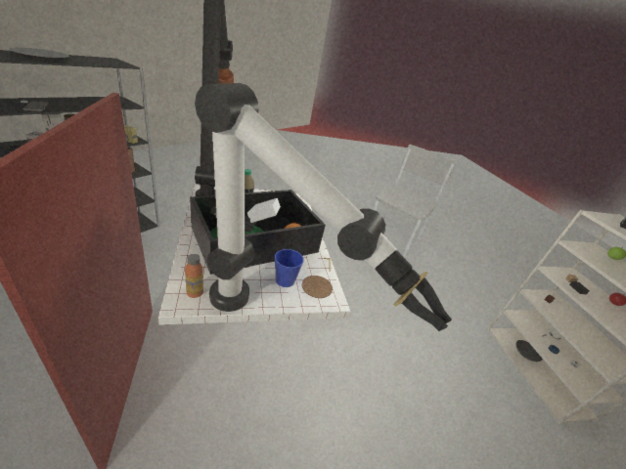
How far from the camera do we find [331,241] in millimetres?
2649

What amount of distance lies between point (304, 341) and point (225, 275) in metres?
1.159

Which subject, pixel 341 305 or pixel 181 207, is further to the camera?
pixel 181 207

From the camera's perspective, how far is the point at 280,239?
94.6 cm

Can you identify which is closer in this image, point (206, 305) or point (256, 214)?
point (206, 305)

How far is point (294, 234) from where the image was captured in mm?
964

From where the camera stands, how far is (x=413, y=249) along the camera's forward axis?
2802 millimetres

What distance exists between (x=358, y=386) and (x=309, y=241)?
98.4 cm

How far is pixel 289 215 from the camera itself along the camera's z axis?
47.67 inches

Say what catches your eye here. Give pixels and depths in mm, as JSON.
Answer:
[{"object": "box", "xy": [264, 210], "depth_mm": 933}, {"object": "bottle", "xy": [194, 277], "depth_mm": 762}, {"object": "coaster", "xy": [317, 286], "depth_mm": 922}, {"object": "cup", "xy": [284, 273], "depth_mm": 857}]

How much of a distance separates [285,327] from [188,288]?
1.102 m

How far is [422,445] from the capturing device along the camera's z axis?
1393 mm

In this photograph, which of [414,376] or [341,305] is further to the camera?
[414,376]

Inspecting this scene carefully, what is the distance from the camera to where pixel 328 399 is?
148.7 cm

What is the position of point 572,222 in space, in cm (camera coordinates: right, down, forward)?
(139.3, -6.6, 160.7)

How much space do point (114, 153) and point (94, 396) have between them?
82.4cm

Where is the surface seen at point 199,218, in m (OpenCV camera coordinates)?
(-0.346, -0.049, 0.910)

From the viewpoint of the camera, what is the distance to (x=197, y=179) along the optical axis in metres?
1.138
